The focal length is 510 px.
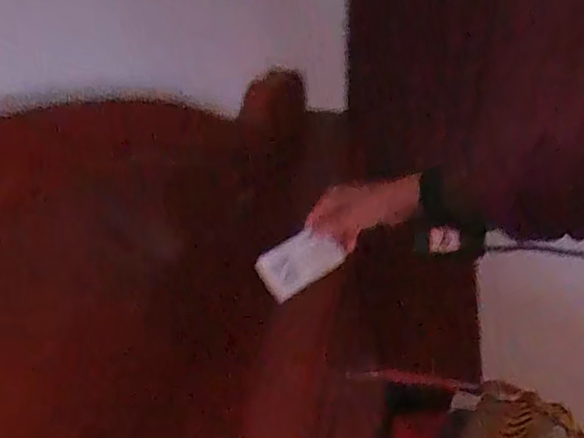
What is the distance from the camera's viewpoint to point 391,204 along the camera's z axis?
0.55 m

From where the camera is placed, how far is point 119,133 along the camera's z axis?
0.51 metres

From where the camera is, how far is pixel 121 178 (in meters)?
0.58

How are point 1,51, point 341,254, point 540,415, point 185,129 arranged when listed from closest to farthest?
1. point 1,51
2. point 185,129
3. point 341,254
4. point 540,415

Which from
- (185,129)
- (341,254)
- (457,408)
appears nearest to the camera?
(185,129)

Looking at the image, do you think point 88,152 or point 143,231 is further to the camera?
point 143,231

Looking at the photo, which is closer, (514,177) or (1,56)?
(1,56)

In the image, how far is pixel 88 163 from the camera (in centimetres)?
55.8

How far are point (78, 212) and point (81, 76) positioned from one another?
233 mm

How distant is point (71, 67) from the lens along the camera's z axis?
0.42 meters

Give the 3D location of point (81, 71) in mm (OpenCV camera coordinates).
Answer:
(-174, -122, 425)

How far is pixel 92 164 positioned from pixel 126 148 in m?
0.05

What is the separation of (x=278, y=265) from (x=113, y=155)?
0.21 m

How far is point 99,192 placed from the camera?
23.49 inches

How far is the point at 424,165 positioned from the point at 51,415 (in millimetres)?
625

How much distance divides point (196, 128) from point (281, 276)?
7.32 inches

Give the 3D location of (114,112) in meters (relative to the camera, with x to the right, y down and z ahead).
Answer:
(-0.166, -0.099, 0.482)

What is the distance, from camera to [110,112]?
0.48m

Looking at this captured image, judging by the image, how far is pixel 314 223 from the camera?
59.2 centimetres

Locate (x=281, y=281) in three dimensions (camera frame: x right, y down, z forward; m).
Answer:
(-0.012, 0.070, 0.573)

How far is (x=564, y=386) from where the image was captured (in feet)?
3.23

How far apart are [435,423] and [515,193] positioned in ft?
1.28

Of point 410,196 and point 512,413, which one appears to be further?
point 512,413
